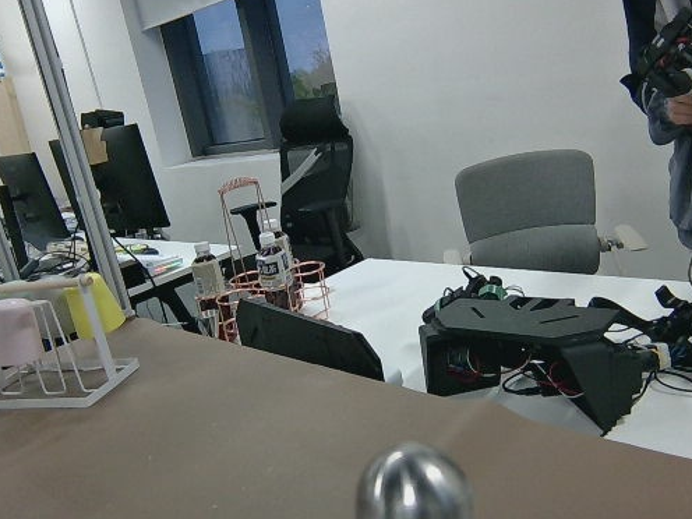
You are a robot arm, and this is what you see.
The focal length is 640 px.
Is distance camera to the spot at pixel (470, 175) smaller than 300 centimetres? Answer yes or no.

yes

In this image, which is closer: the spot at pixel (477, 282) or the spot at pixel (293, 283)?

the spot at pixel (477, 282)

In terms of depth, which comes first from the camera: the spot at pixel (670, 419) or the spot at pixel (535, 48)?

the spot at pixel (670, 419)

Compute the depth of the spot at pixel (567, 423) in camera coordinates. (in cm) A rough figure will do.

approx. 84 centimetres

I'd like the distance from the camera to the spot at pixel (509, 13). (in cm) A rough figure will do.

approx. 253 centimetres

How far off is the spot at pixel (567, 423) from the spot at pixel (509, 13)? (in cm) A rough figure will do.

approx. 208 centimetres

